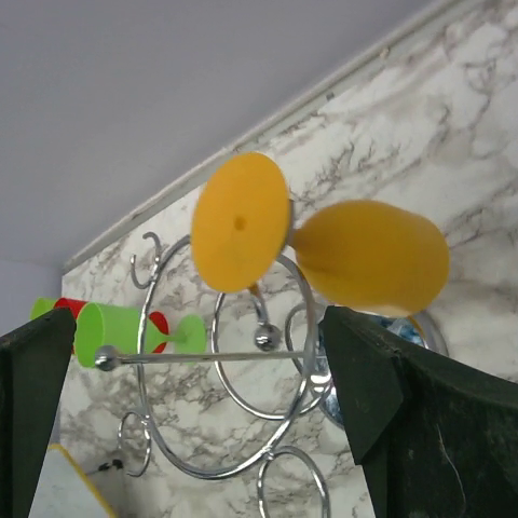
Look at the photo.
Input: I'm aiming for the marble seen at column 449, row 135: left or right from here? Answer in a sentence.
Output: In the photo, the marble seen at column 449, row 135 is found to the right of the gripper.
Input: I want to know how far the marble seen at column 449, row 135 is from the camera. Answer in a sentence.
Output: In this image, the depth of the marble seen at column 449, row 135 is roughly 406 mm.
